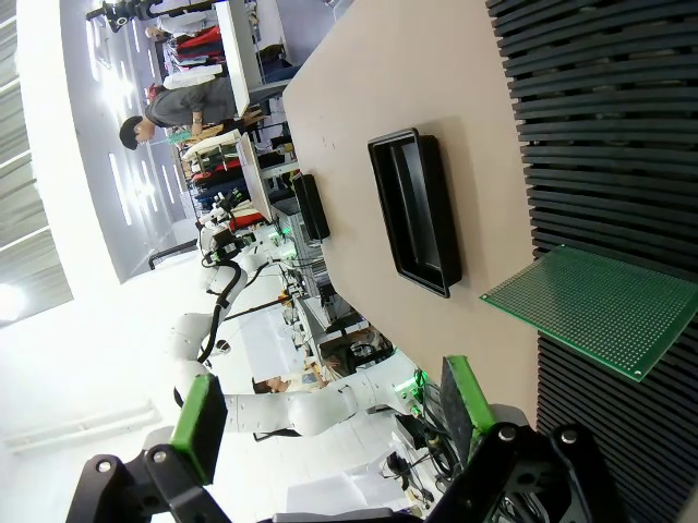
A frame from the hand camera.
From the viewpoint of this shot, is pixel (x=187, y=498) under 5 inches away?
yes

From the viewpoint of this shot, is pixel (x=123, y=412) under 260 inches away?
yes

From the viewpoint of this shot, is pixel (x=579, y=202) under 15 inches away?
yes

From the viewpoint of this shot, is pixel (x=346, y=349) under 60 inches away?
no

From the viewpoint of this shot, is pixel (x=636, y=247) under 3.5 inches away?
no

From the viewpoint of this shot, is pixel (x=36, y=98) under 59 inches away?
no

